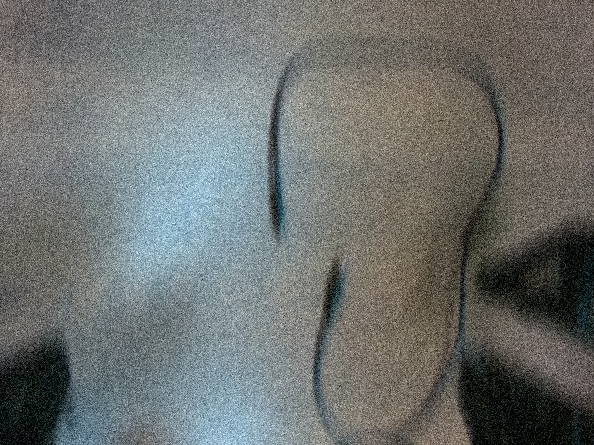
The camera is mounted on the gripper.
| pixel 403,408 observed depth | 378 mm |
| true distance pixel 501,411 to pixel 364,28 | 363 mm |
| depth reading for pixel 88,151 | 274 mm |
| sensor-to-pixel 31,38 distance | 261 mm |
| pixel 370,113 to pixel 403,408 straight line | 275 mm |
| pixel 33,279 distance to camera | 257 mm |
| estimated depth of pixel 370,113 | 372 mm |
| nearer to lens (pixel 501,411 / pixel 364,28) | pixel 501,411 |
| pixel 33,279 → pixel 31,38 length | 164 mm |
